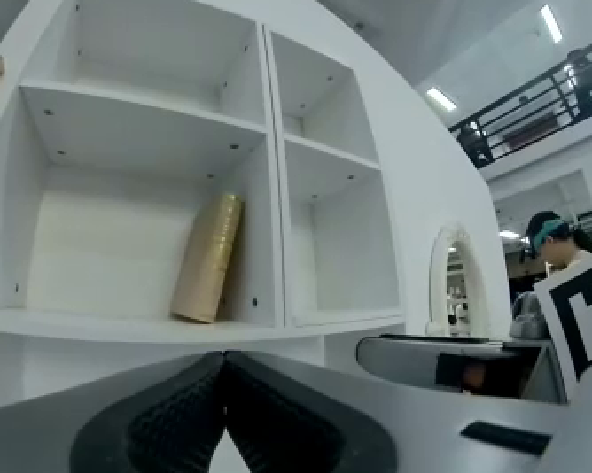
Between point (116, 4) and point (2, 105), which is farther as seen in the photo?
point (116, 4)

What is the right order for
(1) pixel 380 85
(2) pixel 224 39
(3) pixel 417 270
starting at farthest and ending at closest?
(1) pixel 380 85 > (3) pixel 417 270 > (2) pixel 224 39

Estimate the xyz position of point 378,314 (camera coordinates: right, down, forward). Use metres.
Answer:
(0.157, 0.144, 0.508)

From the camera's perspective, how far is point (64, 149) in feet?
1.161

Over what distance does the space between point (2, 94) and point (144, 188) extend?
33.3cm

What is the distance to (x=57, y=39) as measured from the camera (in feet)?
0.900

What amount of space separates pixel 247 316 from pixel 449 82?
22.065 ft

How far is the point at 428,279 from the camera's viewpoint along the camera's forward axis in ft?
4.071

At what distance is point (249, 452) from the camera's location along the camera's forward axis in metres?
0.093

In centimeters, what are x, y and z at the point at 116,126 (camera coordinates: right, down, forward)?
(-27.5, -17.8, 33.7)

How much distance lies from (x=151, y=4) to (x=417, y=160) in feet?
4.543

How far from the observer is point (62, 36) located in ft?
0.954

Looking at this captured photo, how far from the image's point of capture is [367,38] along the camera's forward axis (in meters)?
4.221

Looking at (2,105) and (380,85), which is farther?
(380,85)

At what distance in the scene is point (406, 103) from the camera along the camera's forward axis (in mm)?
1559

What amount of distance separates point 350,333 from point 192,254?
16.76 inches

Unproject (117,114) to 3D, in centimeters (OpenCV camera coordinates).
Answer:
(-25.3, -18.5, 31.1)

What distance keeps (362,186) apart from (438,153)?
134.4cm

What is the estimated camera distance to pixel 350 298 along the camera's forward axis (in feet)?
2.071

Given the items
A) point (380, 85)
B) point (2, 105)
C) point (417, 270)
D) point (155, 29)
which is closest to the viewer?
point (2, 105)

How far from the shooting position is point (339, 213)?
2.270 ft

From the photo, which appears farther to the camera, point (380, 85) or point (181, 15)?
point (380, 85)

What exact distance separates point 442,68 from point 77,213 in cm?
650.4
